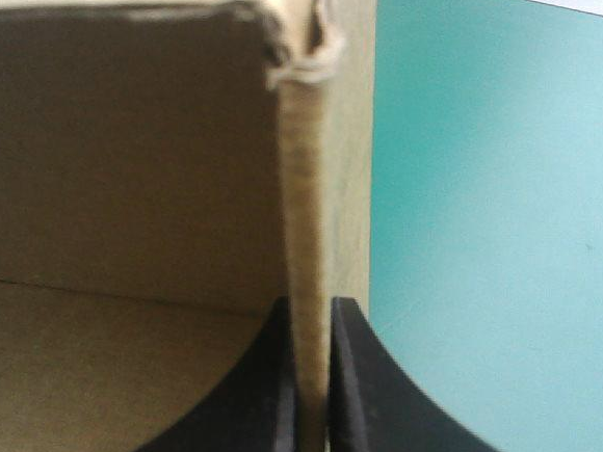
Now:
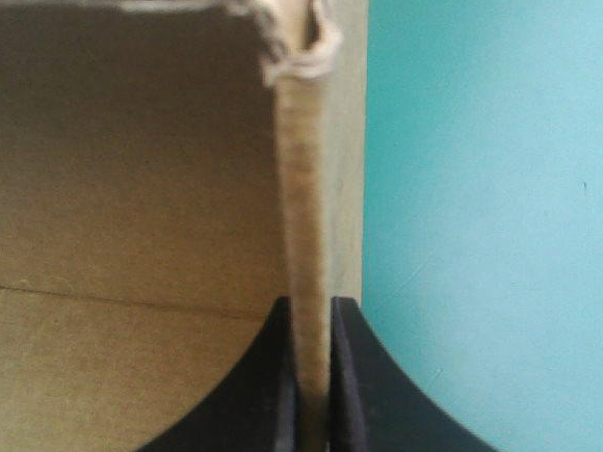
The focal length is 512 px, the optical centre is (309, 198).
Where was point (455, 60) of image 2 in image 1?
[460, 118]
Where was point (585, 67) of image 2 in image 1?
[589, 140]
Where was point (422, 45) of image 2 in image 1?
[428, 100]
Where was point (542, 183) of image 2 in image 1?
[544, 240]
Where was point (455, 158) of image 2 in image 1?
[455, 205]
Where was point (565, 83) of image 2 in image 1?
[568, 151]
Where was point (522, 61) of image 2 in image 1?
[526, 127]
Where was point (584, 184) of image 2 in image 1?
[589, 246]
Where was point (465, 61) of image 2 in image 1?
[470, 120]
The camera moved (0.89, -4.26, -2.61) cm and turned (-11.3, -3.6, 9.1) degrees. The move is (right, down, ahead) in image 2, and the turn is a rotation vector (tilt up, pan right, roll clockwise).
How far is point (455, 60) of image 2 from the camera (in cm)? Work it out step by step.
In image 1: (460, 118)
Lens distortion: small
Without the rotation = (460, 118) rotated by (11.3, 3.6, -9.1) degrees = (481, -21)
Parallax in y = -21 - 60 = -81 px
Pixels from centre = -21 - 198 = -219 px
Depth = (focal length × move down - pixels from centre × move ahead) / parallax = (512 × (-4.26) - (-219) × (-2.61)) / (-81) = (-2181.12 - 571.59) / (-81) = -2752.71 / (-81) = 34.0 cm
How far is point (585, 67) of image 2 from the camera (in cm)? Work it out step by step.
In image 1: (589, 140)
Lens distortion: small
Without the rotation = (589, 140) rotated by (11.3, 3.6, -9.1) degrees = (626, -21)
Parallax in y = -21 - 67 = -88 px
Pixels from centre = -21 - 198 = -219 px
Depth = (focal length × move down - pixels from centre × move ahead) / parallax = (512 × (-4.26) - (-219) × (-2.61)) / (-88) = (-2181.12 - 571.59) / (-88) = -2752.71 / (-88) = 31.3 cm
